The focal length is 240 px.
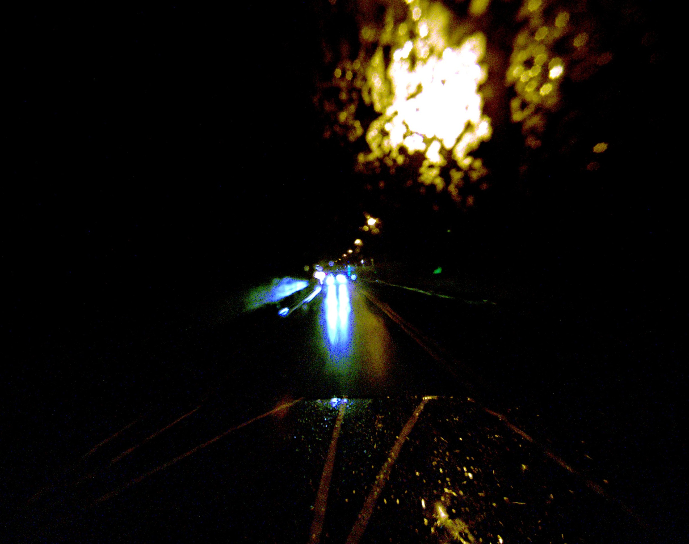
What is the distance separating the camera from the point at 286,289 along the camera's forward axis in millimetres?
14774

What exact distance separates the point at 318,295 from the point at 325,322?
966 centimetres

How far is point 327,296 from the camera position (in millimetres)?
17211

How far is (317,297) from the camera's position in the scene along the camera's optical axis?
54.6 ft

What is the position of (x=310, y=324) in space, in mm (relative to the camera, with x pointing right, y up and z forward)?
(-1169, -1635, 7928)

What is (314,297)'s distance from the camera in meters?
16.5

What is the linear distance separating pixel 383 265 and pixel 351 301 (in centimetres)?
2380

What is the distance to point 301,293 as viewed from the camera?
58.9 feet

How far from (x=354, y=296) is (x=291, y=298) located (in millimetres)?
4156

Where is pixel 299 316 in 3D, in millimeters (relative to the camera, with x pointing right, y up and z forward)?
(-1826, -1646, 9593)

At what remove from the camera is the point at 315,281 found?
35.2m

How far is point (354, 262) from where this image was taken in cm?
6760

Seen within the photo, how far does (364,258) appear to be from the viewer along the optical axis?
52316 millimetres

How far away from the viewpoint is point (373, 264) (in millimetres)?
44604

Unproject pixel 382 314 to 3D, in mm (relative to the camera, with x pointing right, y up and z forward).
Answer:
(1418, -1553, 9417)
